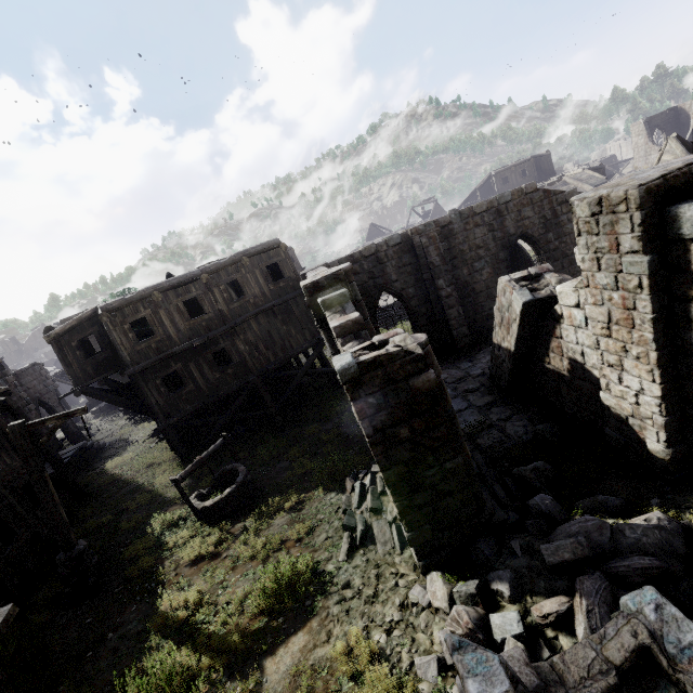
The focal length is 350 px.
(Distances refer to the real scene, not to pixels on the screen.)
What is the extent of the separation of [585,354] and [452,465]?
4656 millimetres

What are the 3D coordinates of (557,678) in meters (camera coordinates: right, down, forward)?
(1.24, 1.95, 2.04)

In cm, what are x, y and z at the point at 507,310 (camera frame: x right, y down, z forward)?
(440, -99, 949)

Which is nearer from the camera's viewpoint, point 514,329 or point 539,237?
point 514,329

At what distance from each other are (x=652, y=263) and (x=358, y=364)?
4.72m

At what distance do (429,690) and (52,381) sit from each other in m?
32.4

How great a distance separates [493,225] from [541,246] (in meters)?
2.67

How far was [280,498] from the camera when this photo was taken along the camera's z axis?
37.0 ft

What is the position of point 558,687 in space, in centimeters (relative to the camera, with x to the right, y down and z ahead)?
(121, 195, 198)

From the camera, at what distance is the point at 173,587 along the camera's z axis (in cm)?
816

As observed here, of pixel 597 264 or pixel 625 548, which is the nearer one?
pixel 625 548

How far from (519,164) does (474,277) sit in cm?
3844

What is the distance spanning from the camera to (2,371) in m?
20.6

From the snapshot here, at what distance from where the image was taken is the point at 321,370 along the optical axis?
20062 millimetres

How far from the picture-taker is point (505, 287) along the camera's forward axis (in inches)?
363

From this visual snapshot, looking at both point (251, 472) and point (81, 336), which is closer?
point (251, 472)

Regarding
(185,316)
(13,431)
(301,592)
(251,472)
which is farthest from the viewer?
(185,316)

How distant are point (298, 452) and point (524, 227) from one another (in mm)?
14139

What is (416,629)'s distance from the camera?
5473 mm

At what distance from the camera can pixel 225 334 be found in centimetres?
1720

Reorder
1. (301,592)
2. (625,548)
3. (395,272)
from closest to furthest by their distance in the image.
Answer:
(625,548) → (301,592) → (395,272)

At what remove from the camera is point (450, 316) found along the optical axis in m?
15.3

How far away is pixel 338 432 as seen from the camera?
15844 mm
